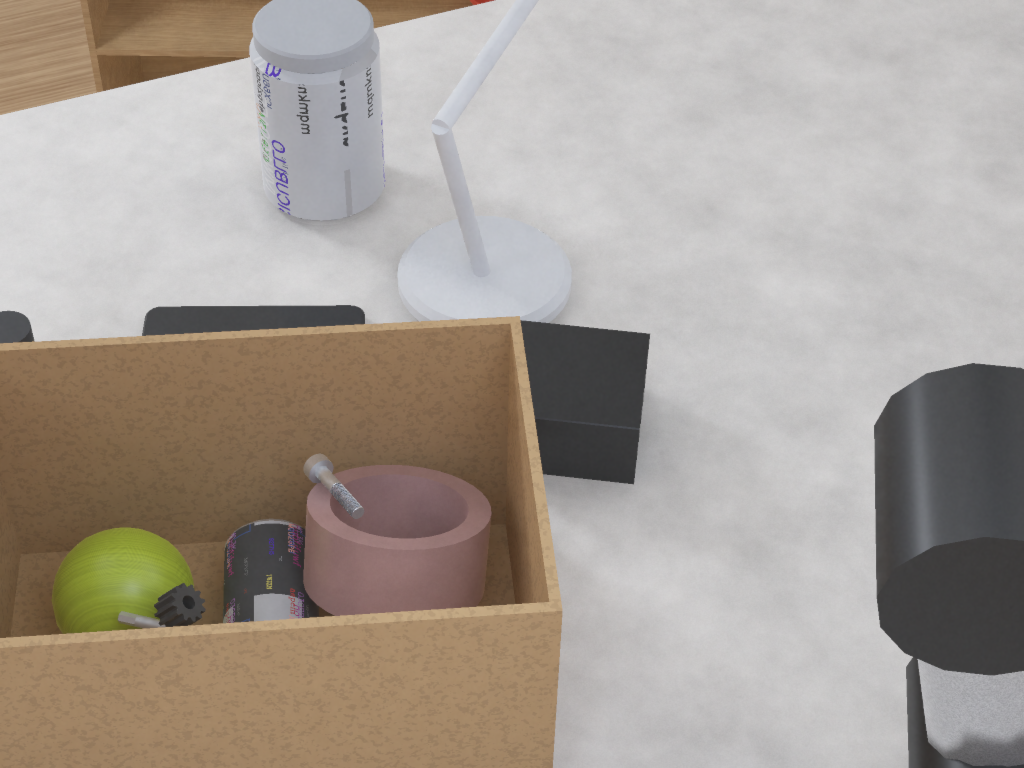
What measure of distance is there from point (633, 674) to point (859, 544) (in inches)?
6.76

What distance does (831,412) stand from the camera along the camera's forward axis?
1.15 meters

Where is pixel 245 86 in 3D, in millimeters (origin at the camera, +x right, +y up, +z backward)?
(-209, 233, -1388)

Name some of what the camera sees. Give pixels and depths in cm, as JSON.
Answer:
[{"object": "jar", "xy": [318, 107], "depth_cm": 119.6}, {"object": "box", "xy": [586, 398], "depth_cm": 108.3}]

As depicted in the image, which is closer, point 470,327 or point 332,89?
point 470,327

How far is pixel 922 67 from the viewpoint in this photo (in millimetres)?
1422

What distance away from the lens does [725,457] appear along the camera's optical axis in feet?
3.67

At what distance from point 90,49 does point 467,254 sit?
3.732ft

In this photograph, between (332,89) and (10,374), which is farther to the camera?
(332,89)

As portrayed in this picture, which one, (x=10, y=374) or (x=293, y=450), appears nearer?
(x=10, y=374)

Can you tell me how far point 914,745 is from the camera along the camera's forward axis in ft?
2.64

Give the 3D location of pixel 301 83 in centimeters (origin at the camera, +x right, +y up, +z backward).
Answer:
(-14.1, 20.1, -118.3)

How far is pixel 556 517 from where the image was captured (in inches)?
42.62

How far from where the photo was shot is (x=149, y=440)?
0.99 m

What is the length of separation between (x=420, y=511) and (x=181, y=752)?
0.681 feet

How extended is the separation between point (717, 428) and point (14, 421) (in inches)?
17.22

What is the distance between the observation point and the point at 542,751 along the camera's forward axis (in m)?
0.90

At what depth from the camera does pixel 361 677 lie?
84.2 centimetres
